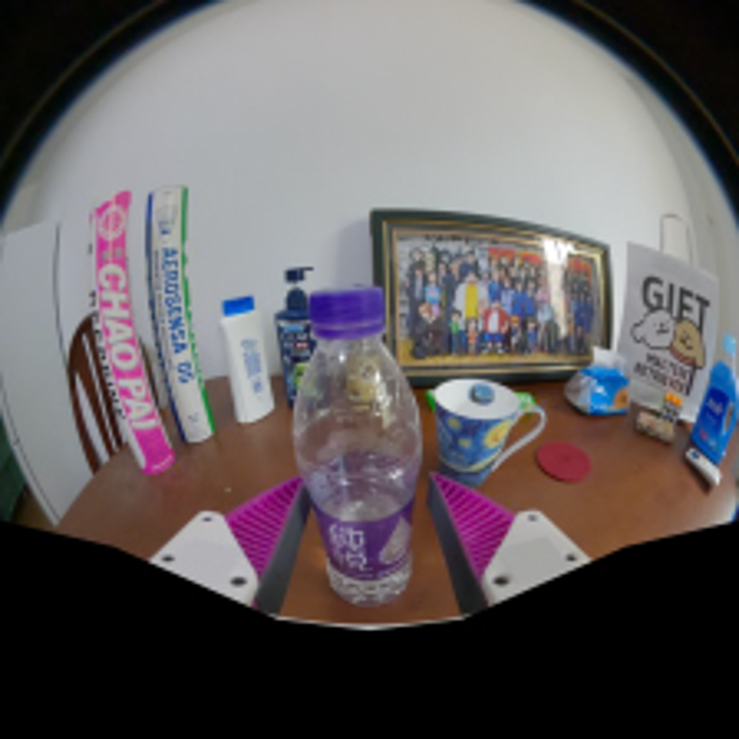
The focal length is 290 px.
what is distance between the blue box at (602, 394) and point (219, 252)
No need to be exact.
84 cm.
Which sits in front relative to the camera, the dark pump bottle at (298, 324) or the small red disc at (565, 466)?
The small red disc.
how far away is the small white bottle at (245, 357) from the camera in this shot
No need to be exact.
41 cm.
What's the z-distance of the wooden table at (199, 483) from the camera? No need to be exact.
30 cm.
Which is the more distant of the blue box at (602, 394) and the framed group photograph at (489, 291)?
The framed group photograph.
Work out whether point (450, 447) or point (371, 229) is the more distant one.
Point (371, 229).
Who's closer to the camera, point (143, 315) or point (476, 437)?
Point (476, 437).
